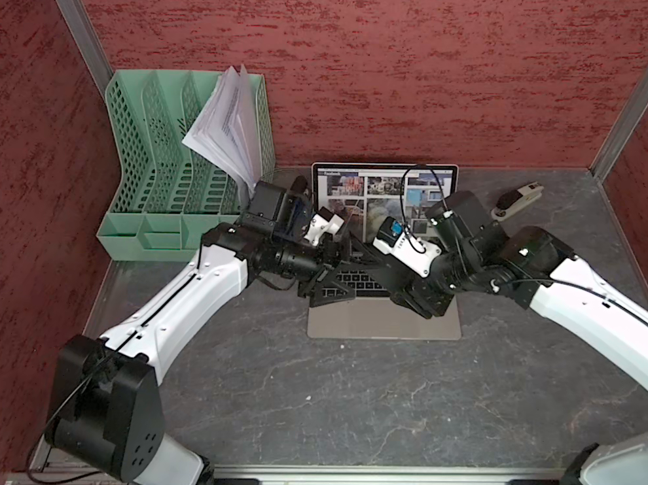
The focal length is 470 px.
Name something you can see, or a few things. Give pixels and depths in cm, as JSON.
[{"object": "beige black stapler", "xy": [508, 201], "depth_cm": 111.0}, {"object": "white paper stack", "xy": [228, 129], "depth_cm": 89.3}]
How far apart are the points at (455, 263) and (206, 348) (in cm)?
55.7
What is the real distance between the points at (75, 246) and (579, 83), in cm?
113.3
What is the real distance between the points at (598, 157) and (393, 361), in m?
0.782
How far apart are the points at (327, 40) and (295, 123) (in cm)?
24.4
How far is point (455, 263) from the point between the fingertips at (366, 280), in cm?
19.1
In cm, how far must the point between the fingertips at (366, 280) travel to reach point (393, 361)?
23.5
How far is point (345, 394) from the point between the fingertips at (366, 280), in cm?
24.9
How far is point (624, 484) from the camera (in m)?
0.584
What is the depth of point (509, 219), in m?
1.133
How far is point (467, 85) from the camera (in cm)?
107.1
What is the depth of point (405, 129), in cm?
117.9
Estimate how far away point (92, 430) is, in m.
0.447
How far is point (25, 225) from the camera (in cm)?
81.5
